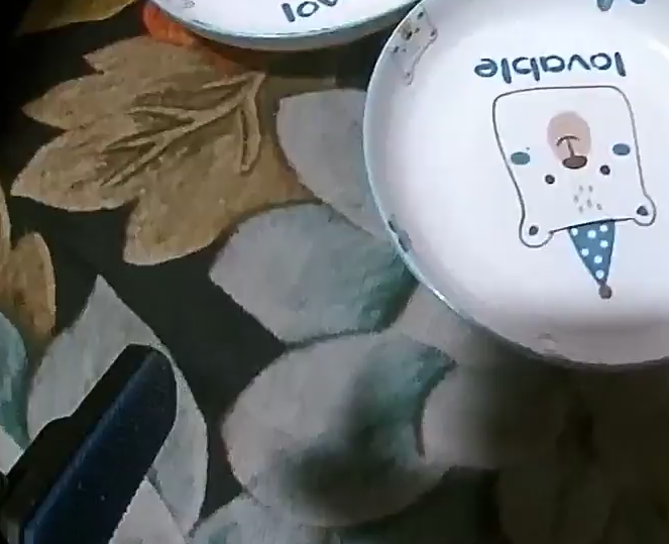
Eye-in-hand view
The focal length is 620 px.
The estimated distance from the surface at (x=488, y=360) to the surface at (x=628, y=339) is 5 centimeters.
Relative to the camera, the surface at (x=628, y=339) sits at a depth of 21 centimeters.
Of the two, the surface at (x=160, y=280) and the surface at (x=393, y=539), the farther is the surface at (x=160, y=280).
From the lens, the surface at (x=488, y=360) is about 24 centimeters away.
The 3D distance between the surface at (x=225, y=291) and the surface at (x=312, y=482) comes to 8 centimeters.
